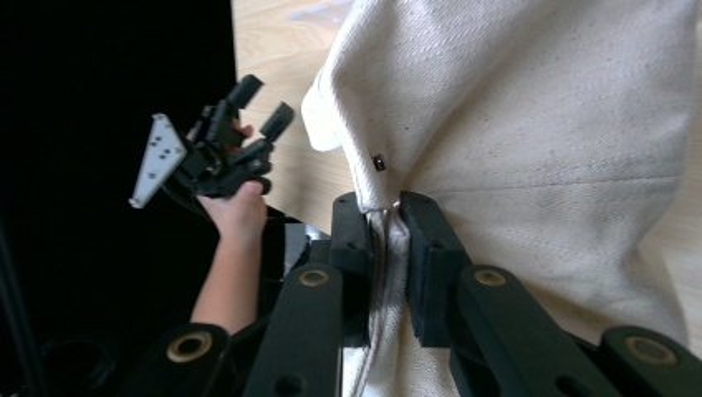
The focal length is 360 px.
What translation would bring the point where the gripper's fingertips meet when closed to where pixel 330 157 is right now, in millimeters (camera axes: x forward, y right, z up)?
(333, -33, 60)

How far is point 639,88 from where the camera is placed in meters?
0.161

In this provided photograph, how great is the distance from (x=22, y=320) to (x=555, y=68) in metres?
1.435

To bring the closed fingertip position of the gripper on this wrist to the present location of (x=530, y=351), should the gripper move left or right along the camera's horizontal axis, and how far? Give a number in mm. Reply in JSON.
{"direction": "right", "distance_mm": 19}

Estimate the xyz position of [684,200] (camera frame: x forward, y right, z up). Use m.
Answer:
(0.202, 0.190, -0.001)

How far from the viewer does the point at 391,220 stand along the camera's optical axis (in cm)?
10.4

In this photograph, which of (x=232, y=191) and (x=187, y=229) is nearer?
(x=232, y=191)

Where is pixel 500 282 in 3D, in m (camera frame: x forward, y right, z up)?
(0.074, 0.031, -0.017)

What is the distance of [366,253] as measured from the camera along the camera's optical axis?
83 millimetres

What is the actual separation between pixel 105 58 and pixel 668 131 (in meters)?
1.262

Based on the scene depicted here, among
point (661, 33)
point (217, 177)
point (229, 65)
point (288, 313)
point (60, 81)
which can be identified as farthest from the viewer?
point (229, 65)

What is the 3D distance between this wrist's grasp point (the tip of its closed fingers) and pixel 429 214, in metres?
0.019

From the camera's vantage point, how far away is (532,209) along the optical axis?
16.9 cm

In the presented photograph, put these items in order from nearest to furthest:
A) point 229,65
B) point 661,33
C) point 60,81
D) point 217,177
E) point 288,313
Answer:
point 288,313 → point 661,33 → point 217,177 → point 60,81 → point 229,65

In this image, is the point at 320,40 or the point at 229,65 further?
the point at 229,65

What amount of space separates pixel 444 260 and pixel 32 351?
147.4cm

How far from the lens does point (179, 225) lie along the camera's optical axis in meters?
1.285

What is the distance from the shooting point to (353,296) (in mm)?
85

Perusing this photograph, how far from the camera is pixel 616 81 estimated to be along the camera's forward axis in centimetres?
16.2

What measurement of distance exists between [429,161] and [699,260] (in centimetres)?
17.5

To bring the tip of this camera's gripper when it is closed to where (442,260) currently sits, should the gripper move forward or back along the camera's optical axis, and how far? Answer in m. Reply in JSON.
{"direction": "back", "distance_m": 0.032}

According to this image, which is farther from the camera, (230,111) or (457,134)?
(230,111)

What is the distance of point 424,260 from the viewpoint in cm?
8.3

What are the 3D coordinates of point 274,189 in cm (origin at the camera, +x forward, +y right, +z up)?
(57.2, -12.0, 1.6)

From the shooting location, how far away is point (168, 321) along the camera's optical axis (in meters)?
1.346

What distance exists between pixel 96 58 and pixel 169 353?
1.250 meters

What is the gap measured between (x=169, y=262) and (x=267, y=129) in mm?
1124
